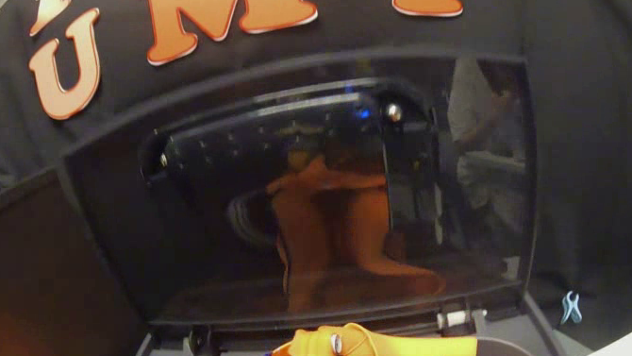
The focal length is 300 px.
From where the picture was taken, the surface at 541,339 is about 0.20 m away.
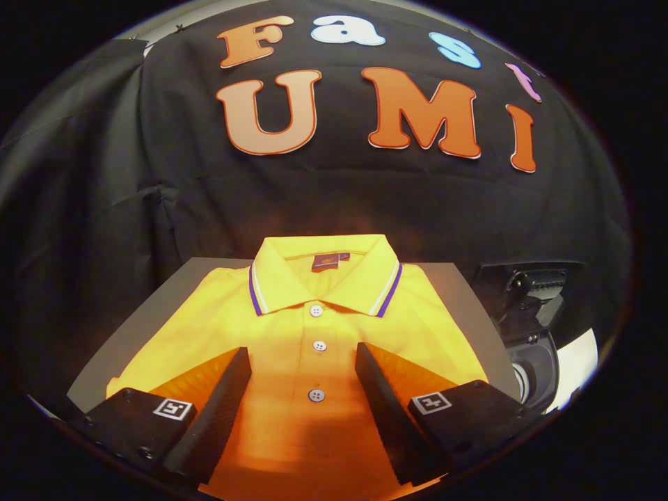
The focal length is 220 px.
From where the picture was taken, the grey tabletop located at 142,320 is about 0.19 m away.
